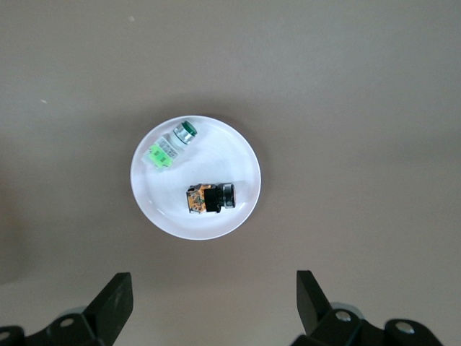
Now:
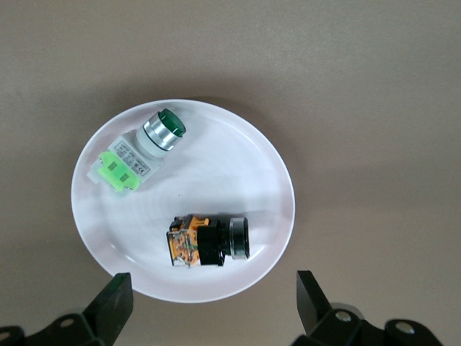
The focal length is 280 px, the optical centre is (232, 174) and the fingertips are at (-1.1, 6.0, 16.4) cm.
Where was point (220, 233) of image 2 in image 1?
[217, 192]
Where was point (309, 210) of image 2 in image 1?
[271, 181]
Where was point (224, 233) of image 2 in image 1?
[219, 192]
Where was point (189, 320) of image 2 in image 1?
[198, 254]
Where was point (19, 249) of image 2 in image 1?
[96, 210]
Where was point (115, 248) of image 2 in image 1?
[154, 206]
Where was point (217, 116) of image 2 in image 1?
[215, 124]
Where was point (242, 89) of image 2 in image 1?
[229, 109]
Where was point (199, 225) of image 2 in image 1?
[205, 188]
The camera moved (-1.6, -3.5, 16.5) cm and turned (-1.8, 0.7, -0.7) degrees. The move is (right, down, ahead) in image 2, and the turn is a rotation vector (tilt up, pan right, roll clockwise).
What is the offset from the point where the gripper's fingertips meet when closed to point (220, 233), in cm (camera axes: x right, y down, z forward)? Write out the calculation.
Match in image 1: (217, 192)
Lens distortion: small
Without the rotation = (217, 192) rotated by (1.8, -0.7, 0.7) degrees = (213, 183)
Disparity in y = 183 − 233 = -50 px
Pixels from centre = 183 − 174 = 9 px
Depth = (focal length × move down − pixels from centre × move ahead) ÷ disparity = (280 × (-3.5) − 9 × 16.5) ÷ (-50) = (-980 − 148.5) ÷ (-50) = -1128.5 ÷ (-50) = 22.6 cm
Right of the camera = (x − centre x) × depth ÷ focal length = (220 − 232) × 22.6 ÷ 280 = -1.0 cm
Down from the camera = (y − centre y) × depth ÷ focal length = (233 − 174) × 22.6 ÷ 280 = 4.8 cm
From the fingertips = (right, down, depth) − fingertips = (-1.0, 4.8, 22.6) − (-1.1, 6.0, 16.4) = (0.1, -1.2, 6.2) cm
Between the fingers? no
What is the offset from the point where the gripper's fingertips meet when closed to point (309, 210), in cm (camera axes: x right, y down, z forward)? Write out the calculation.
Match in image 1: (271, 181)
Lens distortion: small
Without the rotation = (271, 181) rotated by (1.8, -0.7, 0.7) degrees = (267, 173)
Disparity in x = 267 − 309 = -42 px
Pixels from centre = 267 − 232 = 35 px
Depth = (focal length × move right − pixels from centre × move ahead) ÷ disparity = (280 × (-1.6) − 35 × 16.5) ÷ (-42) = (-448 − 577.5) ÷ (-42) = -1025.5 ÷ (-42) = 24.4 cm
Right of the camera = (x − centre x) × depth ÷ focal length = (309 − 232) × 24.4 ÷ 280 = 6.7 cm
Down from the camera = (y − centre y) × depth ÷ focal length = (210 − 174) × 24.4 ÷ 280 = 3.1 cm
From the fingertips = (right, down, depth) − fingertips = (6.7, 3.1, 24.4) − (-1.1, 6.0, 16.4) = (7.8, -2.9, 8.0) cm
Between the fingers? no
